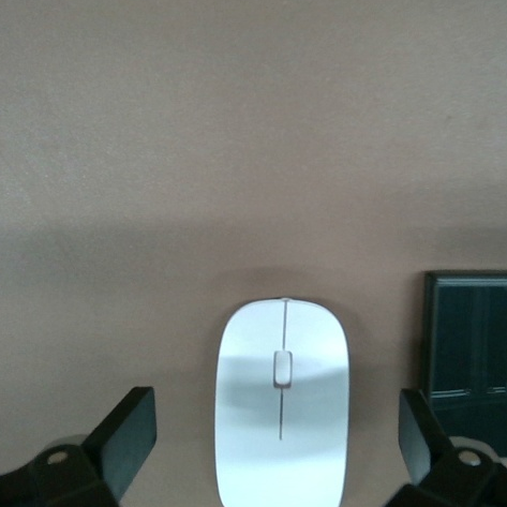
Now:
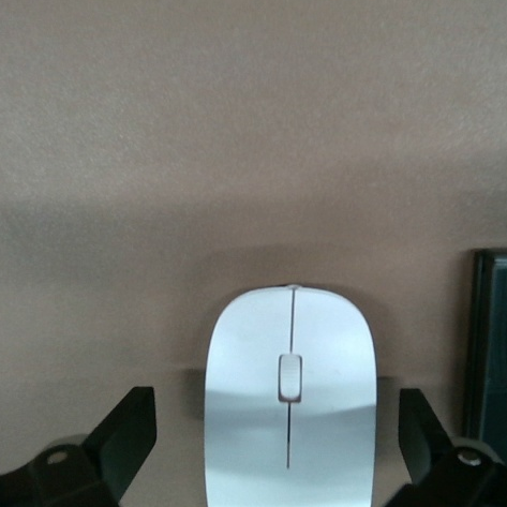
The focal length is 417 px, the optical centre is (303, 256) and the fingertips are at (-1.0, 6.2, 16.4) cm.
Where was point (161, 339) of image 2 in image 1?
[179, 340]
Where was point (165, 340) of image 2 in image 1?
[183, 341]
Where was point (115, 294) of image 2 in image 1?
[144, 304]
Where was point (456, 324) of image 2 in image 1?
[411, 331]
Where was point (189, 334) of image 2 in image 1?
[202, 337]
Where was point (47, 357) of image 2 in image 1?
[86, 355]
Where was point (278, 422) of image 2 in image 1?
[273, 404]
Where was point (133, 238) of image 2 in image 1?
[160, 260]
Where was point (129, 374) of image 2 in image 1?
[152, 369]
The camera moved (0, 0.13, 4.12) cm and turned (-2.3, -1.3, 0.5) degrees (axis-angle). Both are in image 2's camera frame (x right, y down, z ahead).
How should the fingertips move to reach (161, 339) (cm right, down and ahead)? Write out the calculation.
Same point in image 1: (179, 340)
Lens distortion: small
Without the rotation = (179, 340) rotated by (2.3, 1.3, -0.5) degrees = (191, 323)
Shift in x = 191 - 161 = 30 px
Pixels from centre = 191 - 303 = -112 px
Depth = (focal length * move right - pixels from centre * move ahead) / shift = (417 * 0 - (-112) * 4.12) / 30 = (0 - (-461.44)) / 30 = 461.44 / 30 = 15.4 cm
Right of the camera = (x - centre x) * depth / focal length = (161 - 303) * 15.4 / 417 = -5.2 cm
Down from the camera = (y - centre y) * depth / focal length = (339 - 256) * 15.4 / 417 = 3.1 cm
Offset = (right, down, depth) - fingertips = (-5.2, 3.1, 15.4) - (-1.0, 6.2, 16.4) = (-4.2, -3.1, -1.0) cm
Would the fingertips close on that exact spot? no
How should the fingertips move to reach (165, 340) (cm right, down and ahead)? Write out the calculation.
Same point in image 1: (183, 341)
Lens distortion: small
Without the rotation = (183, 341) rotated by (2.3, 1.3, -0.5) degrees = (195, 324)
Shift in x = 195 - 165 = 30 px
Pixels from centre = 195 - 303 = -108 px
Depth = (focal length * move right - pixels from centre * move ahead) / shift = (417 * 0 - (-108) * 4.12) / 30 = (0 - (-444.96)) / 30 = 444.96 / 30 = 14.8 cm
Right of the camera = (x - centre x) * depth / focal length = (165 - 303) * 14.8 / 417 = -4.9 cm
Down from the camera = (y - centre y) * depth / focal length = (340 - 256) * 14.8 / 417 = 3.0 cm
Offset = (right, down, depth) - fingertips = (-4.9, 3.0, 14.8) - (-1.0, 6.2, 16.4) = (-3.9, -3.2, -1.6) cm
Would the fingertips close on that exact spot? no
